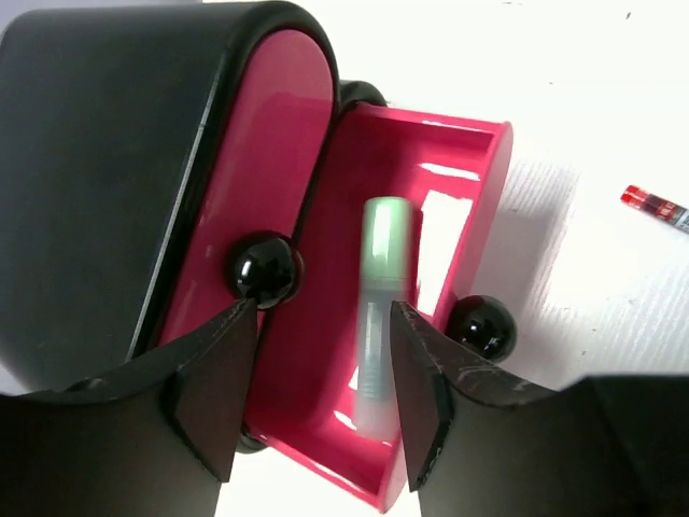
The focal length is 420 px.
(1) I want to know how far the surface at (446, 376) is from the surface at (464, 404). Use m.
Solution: 0.020 meters
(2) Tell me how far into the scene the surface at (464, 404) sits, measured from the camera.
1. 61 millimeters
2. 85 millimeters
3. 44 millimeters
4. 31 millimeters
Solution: 1.
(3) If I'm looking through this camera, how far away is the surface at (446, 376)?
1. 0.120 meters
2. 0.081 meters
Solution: 2.
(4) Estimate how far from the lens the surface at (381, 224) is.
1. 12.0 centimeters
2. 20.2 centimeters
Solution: 2.
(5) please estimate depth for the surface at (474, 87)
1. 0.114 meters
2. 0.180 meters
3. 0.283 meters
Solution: 3.
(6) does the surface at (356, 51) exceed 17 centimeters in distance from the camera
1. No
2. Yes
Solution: 2.
